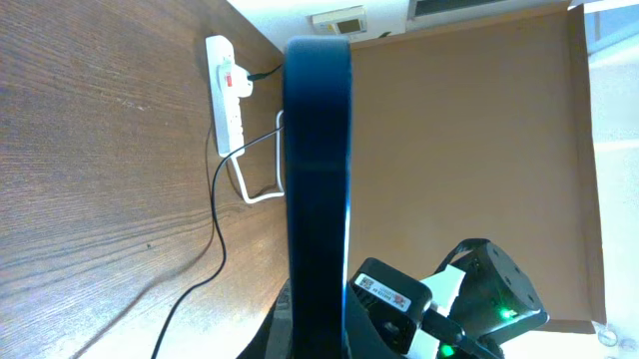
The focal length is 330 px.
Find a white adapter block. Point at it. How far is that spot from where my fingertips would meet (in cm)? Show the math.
Where the fingertips would meet: pixel (317, 294), depth ≈ 9.5 cm
White adapter block: pixel (230, 131), depth ≈ 56.1 cm
Ahead = object depth - fingertip depth = 56.1 - 9.5 = 46.6 cm
Right of the fingertips ≈ -15.5 cm
Down from the fingertips ≈ -11.9 cm
Straight-line distance = √(ahead² + right² + down²) = √(46.6² + (-15.5)² + (-11.9)²) = 50.5 cm
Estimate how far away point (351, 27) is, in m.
0.822
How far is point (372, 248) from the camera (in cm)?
97.1
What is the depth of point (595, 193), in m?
0.826
